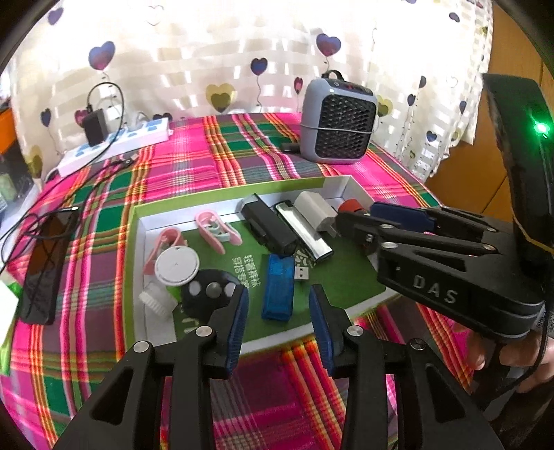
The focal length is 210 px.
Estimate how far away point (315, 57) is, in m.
0.38
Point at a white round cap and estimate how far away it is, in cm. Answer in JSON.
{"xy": [177, 264], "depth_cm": 13.7}
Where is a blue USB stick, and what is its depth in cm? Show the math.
Position in the image: (279, 283)
Opposite edges: (265, 286), (293, 289)
Size in pixels = √((293 - 265)² + (289 - 286)²) = 28 px
True size ≈ 2.1 cm
Distance = focal length · true size / size in pixels = 210 · 2.1 / 28 = 15.8 cm
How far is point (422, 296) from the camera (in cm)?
6.8
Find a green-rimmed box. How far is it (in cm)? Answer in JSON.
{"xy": [347, 275], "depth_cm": 18.6}
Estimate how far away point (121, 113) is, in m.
0.32
